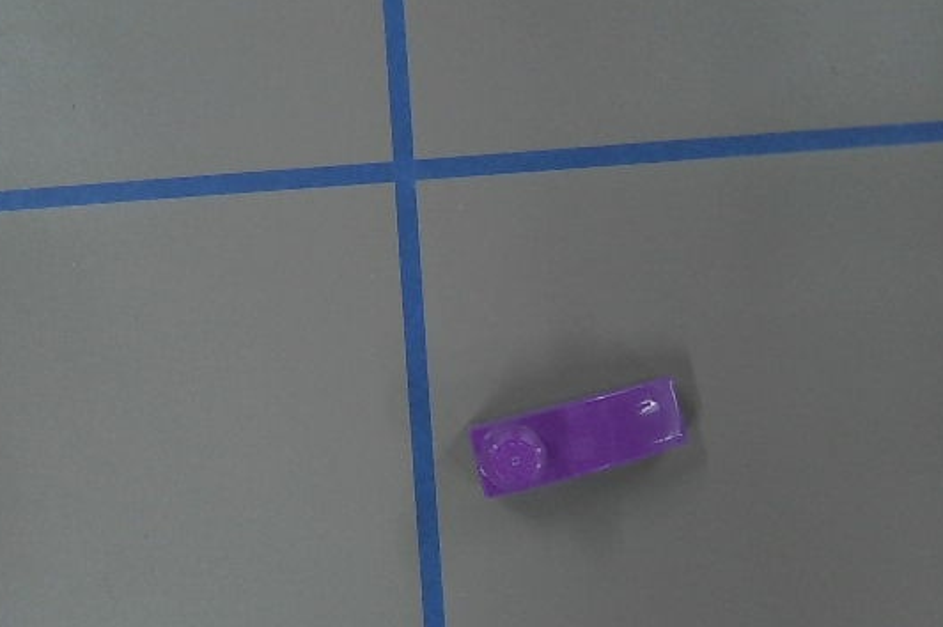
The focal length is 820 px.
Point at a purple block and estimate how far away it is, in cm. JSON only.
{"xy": [623, 425], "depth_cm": 34.6}
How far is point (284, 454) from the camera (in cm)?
38.3
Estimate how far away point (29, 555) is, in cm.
38.4
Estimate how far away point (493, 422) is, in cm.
34.3
